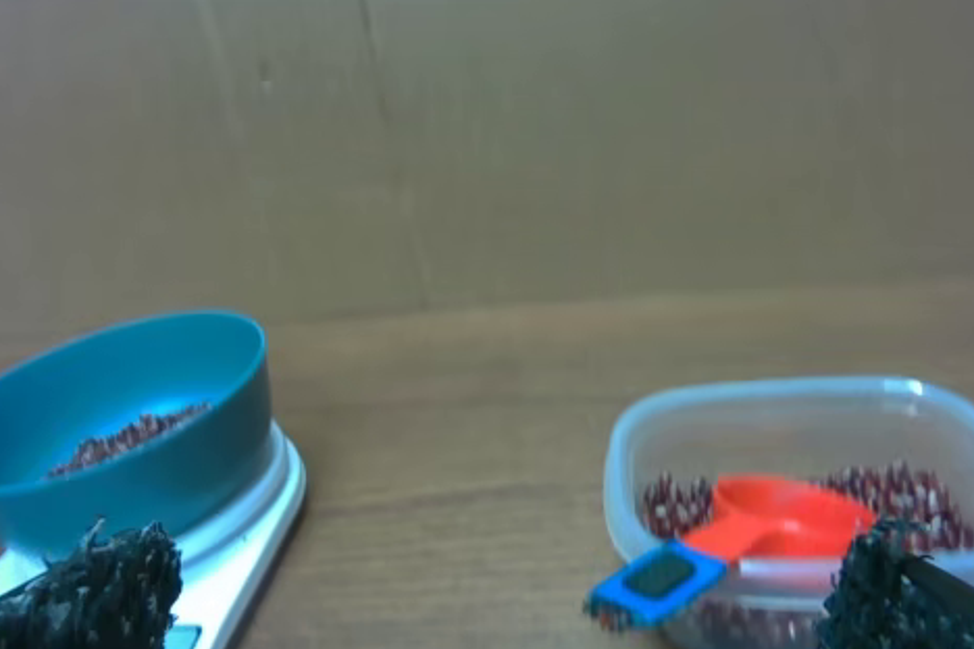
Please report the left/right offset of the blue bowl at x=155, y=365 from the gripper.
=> Left 9.0 in.
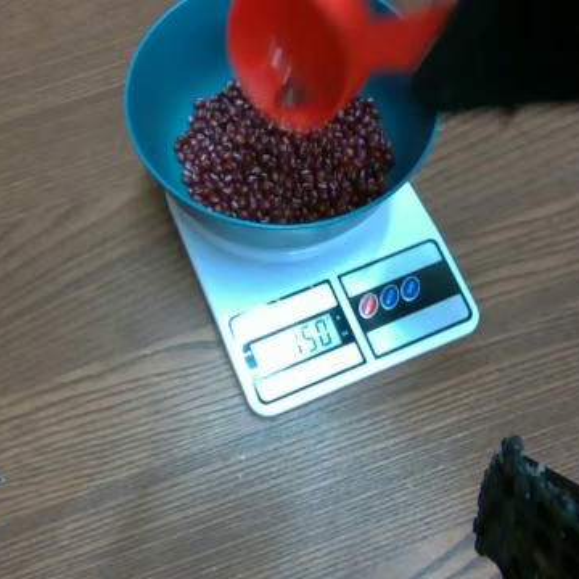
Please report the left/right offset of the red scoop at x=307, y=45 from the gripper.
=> Right 1.1 in.
